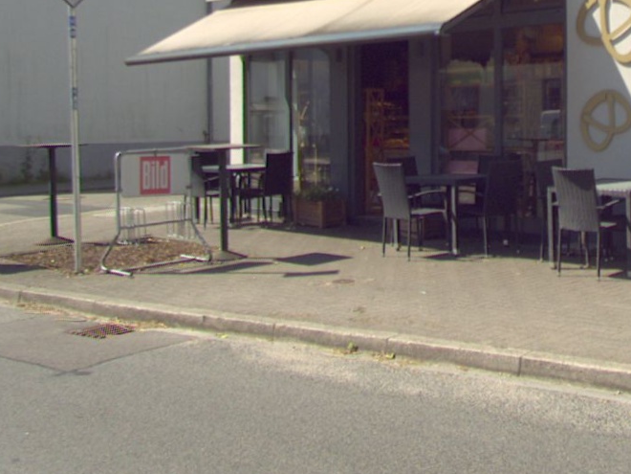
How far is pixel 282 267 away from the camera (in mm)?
9605

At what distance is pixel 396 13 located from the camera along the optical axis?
966 cm

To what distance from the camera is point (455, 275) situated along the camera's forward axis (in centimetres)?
855

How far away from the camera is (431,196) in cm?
929

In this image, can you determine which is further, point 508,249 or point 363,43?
point 508,249

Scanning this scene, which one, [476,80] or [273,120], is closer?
[476,80]

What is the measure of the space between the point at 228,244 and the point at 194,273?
7.05 ft

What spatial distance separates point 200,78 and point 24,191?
5453 millimetres

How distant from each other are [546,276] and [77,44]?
17704mm

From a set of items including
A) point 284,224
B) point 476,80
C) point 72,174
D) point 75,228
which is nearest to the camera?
point 476,80

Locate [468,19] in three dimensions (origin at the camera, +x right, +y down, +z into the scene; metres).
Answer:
(1.47, -2.01, 8.90)

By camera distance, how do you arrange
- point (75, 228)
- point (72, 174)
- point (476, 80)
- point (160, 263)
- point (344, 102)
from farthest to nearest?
point (72, 174) → point (75, 228) → point (344, 102) → point (476, 80) → point (160, 263)

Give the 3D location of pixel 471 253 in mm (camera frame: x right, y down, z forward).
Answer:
(1644, 176, 9920)

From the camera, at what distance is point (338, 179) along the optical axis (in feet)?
41.0

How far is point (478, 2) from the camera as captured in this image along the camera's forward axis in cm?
884

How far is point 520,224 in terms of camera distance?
33.4 feet

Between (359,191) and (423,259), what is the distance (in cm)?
282

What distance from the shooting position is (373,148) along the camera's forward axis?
40.8 feet

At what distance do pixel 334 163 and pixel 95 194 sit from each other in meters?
10.9

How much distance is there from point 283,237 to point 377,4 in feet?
9.90

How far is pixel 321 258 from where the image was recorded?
33.3 ft

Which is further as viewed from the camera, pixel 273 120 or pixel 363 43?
pixel 273 120

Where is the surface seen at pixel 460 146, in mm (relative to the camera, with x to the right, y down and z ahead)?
(1710, -1019, 11062)
